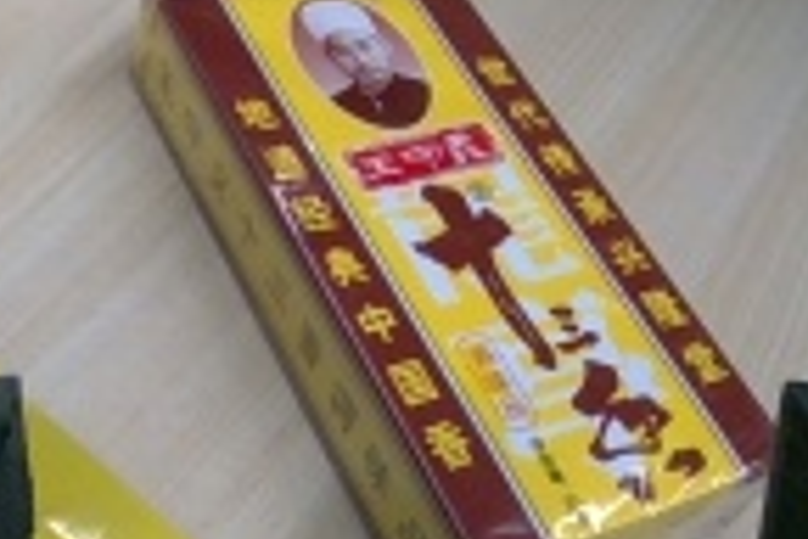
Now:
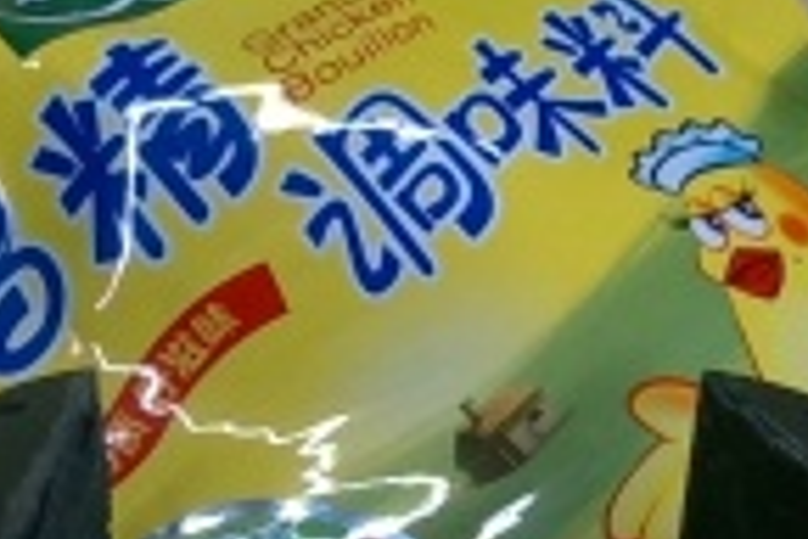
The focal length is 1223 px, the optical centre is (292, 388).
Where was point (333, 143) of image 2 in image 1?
out of view
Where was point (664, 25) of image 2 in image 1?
out of view
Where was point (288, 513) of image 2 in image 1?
out of view
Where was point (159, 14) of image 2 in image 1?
out of view
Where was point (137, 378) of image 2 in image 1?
out of view
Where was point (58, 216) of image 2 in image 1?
out of view
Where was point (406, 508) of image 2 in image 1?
out of view
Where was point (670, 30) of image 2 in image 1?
out of view
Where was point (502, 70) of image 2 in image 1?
out of view
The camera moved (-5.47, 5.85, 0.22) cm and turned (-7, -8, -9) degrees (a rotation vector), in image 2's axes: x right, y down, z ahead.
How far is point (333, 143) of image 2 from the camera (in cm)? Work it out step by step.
Same point in image 1: out of view, so can't triangulate
Depth ≈ 13.1 cm
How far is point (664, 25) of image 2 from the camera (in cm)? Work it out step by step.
Same point in image 1: out of view, so can't triangulate
Depth ≈ 14.9 cm
